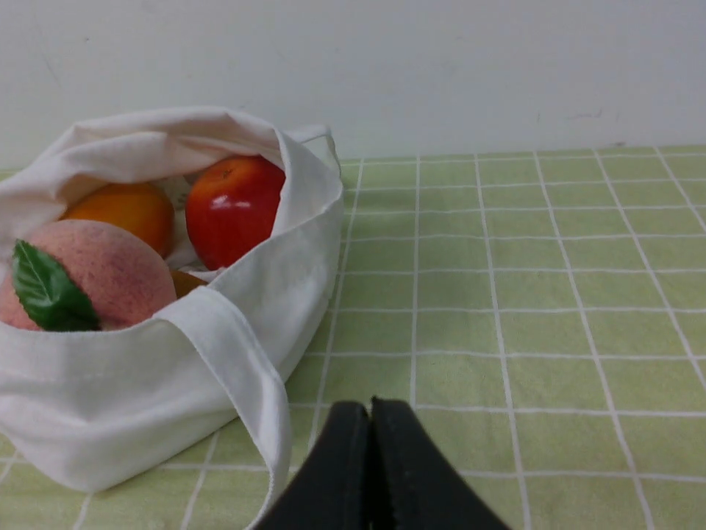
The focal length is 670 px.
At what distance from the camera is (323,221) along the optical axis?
328mm

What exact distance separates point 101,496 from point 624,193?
40.7 cm

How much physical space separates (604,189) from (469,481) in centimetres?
29.3

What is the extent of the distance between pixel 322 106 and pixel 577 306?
11.23 inches

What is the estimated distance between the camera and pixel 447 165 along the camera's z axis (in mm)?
569

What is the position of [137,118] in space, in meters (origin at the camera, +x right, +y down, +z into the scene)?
(-0.123, -0.083, 0.381)

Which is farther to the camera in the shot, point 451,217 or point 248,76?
point 248,76

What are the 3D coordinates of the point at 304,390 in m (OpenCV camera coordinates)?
(-0.026, 0.068, 0.359)

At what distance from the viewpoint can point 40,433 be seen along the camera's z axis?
28.9 centimetres

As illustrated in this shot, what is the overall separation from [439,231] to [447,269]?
0.160 feet

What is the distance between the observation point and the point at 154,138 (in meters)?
0.389

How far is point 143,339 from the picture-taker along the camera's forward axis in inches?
10.87

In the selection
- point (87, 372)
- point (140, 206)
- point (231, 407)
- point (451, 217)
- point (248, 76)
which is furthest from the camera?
point (248, 76)

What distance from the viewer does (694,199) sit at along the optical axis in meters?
0.485

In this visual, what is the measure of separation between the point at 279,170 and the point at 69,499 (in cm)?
21.0

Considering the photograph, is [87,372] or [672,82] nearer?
[87,372]

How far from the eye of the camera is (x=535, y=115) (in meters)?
0.558

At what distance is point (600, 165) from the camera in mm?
542

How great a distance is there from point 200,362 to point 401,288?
0.557ft

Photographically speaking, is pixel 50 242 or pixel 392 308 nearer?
pixel 50 242

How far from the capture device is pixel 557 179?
530 millimetres

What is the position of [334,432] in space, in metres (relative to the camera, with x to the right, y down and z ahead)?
(-0.003, 0.025, 0.101)

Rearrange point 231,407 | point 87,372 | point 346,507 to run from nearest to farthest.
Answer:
point 346,507 < point 87,372 < point 231,407
